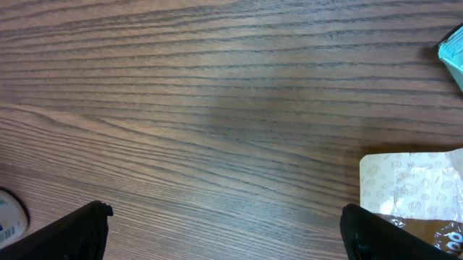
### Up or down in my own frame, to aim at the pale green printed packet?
up

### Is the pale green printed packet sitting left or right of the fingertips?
right

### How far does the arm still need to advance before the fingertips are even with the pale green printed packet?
about 69 millimetres

